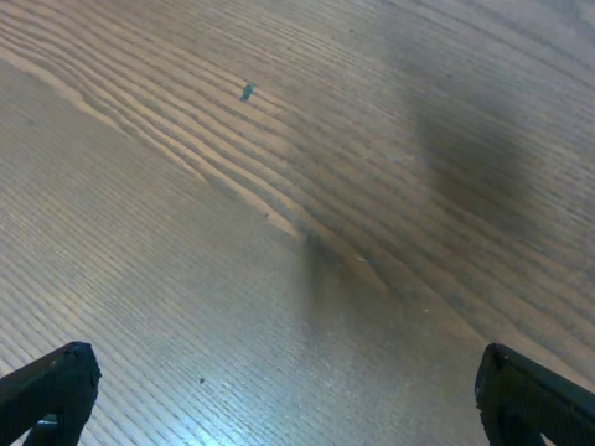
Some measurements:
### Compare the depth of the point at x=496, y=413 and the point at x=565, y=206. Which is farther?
the point at x=565, y=206

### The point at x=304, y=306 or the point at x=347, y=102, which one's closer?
the point at x=304, y=306

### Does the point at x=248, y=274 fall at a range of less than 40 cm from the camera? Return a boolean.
true

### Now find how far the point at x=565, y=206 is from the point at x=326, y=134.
around 15.6 cm

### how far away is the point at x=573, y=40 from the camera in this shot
around 28.8 cm

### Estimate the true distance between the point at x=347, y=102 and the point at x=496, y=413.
around 23.5 cm

